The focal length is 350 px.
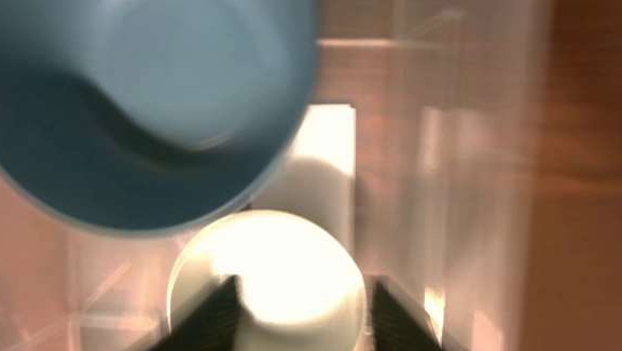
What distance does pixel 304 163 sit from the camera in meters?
0.244

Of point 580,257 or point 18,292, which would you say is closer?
point 580,257

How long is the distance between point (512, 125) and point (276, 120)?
0.518ft

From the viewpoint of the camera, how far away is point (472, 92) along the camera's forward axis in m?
0.235

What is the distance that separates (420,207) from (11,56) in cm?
26.8

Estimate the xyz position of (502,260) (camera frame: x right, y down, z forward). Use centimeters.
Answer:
(13.5, 6.0, 25.0)

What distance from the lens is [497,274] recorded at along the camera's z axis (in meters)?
0.251

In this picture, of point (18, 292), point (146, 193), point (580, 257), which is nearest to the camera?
point (146, 193)

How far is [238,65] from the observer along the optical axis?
232 mm

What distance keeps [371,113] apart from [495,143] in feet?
0.282

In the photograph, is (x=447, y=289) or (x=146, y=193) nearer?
(x=146, y=193)

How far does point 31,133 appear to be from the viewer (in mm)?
182

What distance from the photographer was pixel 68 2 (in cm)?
22.2

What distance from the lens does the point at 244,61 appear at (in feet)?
0.760

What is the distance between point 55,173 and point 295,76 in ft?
0.483

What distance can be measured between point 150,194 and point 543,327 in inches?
11.17

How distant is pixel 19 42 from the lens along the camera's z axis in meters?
0.196

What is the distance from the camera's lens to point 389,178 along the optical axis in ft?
0.801

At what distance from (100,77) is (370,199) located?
0.671ft

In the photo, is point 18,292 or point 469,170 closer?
point 469,170

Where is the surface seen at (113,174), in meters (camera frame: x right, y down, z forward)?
(-0.116, -0.001, 0.201)

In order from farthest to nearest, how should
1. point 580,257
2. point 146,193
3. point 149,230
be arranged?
point 580,257 > point 146,193 > point 149,230

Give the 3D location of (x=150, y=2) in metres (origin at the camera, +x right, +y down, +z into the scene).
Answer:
(-0.107, -0.115, 0.227)
